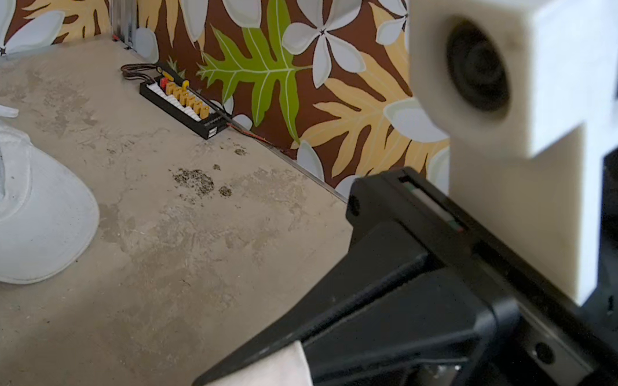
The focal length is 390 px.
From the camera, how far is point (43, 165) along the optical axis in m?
0.443

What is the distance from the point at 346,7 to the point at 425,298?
0.552 meters

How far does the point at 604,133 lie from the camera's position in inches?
3.17

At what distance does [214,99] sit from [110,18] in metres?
0.238

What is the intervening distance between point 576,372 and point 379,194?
0.242 ft

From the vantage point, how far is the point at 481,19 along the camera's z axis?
0.071 m

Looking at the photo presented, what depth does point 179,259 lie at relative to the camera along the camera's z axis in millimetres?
447

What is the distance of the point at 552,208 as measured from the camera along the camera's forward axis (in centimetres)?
9.7

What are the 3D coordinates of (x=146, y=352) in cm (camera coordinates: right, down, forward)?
(-15.9, 14.7, 35.7)

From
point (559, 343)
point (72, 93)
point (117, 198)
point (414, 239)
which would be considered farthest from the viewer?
point (72, 93)

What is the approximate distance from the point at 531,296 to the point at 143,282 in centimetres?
39.0

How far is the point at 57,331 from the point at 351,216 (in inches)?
13.15

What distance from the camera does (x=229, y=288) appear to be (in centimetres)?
44.3

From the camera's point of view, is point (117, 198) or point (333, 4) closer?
point (117, 198)

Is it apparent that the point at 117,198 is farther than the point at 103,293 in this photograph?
Yes

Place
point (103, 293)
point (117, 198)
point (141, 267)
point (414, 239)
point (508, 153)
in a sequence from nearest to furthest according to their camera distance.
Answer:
point (508, 153)
point (414, 239)
point (103, 293)
point (141, 267)
point (117, 198)

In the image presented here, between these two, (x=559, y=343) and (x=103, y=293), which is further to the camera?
(x=103, y=293)

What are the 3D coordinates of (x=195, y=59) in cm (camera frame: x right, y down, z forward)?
(-21.7, -22.8, 76.5)

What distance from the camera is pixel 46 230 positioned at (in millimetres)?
400

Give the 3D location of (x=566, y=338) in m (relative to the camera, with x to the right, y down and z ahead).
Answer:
(0.069, 0.037, 0.103)

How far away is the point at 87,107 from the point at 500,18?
2.056 feet

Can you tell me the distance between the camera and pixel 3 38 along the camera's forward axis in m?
0.613

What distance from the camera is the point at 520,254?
120mm
